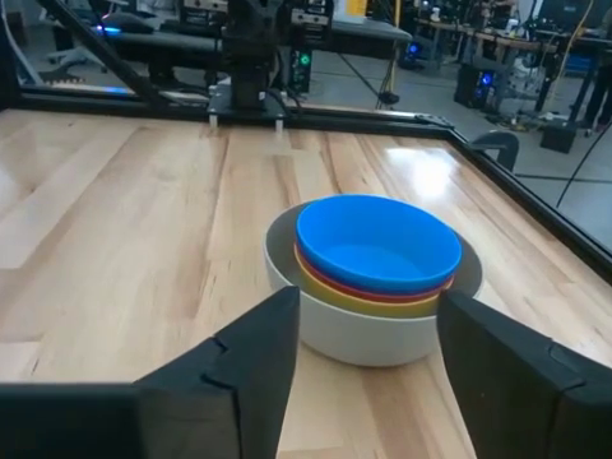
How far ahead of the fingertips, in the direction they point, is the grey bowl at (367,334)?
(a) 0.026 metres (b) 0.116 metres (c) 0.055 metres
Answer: (b)
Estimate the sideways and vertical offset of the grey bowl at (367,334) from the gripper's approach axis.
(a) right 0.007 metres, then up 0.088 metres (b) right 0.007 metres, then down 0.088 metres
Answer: (b)
